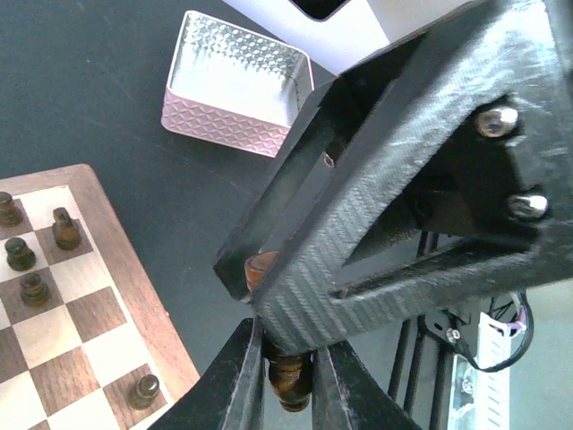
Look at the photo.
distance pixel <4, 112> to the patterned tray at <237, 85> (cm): 26.4
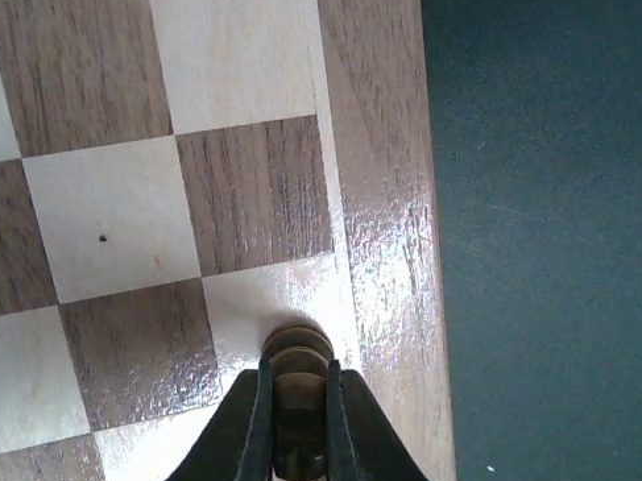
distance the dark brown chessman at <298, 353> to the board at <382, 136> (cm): 5.0
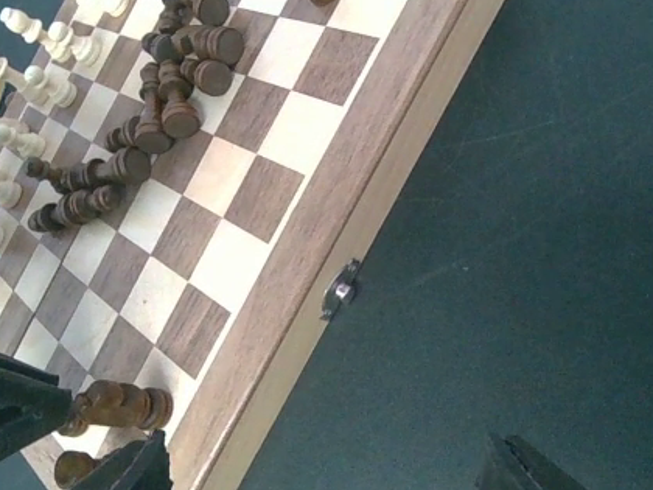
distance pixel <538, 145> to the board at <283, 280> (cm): 10.4
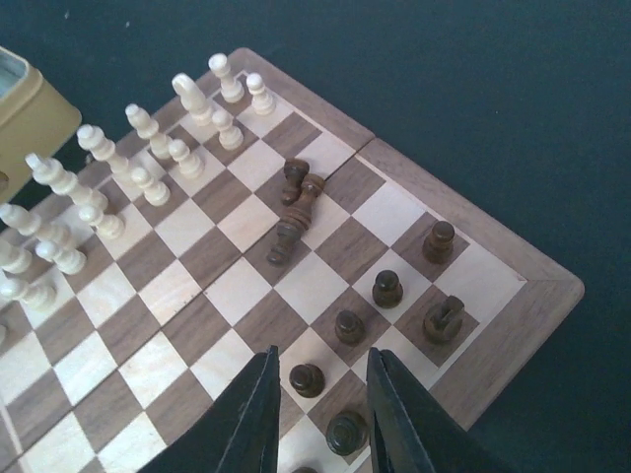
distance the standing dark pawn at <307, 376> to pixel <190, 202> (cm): 13.9
